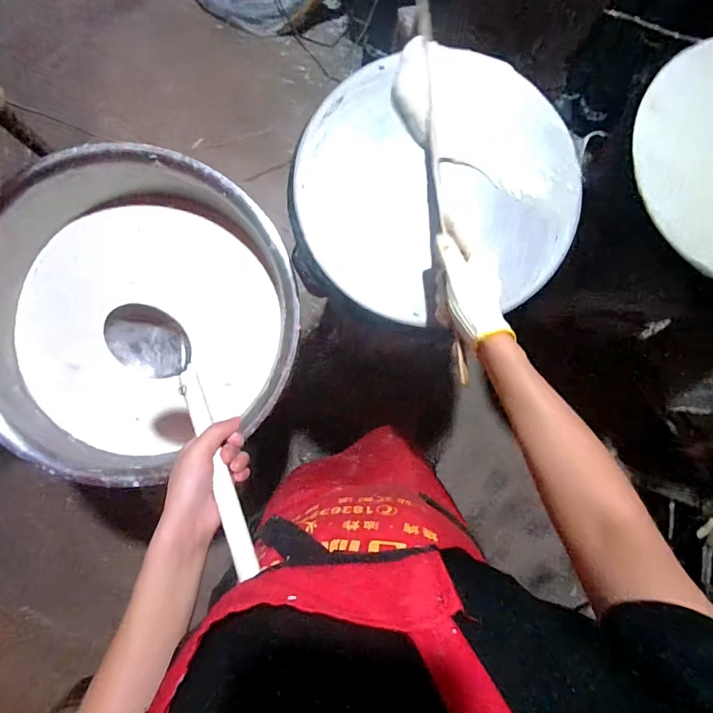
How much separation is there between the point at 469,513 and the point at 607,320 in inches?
26.92

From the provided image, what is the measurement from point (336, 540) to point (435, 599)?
176 millimetres

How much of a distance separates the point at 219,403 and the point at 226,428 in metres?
0.354

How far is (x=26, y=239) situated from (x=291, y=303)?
44.8cm

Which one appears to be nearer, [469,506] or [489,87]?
[489,87]

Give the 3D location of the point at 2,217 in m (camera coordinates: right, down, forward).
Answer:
(-0.543, -0.214, 0.654)

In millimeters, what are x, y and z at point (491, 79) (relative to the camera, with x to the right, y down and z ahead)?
(183, -374, 576)

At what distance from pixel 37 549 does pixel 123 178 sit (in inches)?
41.08

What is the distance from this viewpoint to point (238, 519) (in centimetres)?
40.6

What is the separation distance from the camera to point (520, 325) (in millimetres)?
1305

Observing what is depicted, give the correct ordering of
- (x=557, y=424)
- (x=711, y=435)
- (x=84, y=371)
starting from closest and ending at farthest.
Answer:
(x=557, y=424) → (x=84, y=371) → (x=711, y=435)

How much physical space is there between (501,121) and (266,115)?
1.095 m

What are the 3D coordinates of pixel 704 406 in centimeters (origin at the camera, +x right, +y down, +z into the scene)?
(77.9, 11.3, 95.5)

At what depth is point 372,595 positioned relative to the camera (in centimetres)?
25.8

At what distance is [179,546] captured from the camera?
0.378 metres

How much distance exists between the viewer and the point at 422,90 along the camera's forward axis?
542 millimetres

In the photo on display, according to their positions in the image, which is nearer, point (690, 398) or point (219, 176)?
point (219, 176)

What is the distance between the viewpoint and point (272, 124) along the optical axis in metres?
1.430

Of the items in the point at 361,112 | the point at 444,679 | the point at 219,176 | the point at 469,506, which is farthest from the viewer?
the point at 469,506

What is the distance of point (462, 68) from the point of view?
574 mm

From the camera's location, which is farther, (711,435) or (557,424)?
(711,435)

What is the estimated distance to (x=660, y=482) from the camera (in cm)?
114.5

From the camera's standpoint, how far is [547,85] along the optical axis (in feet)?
3.192
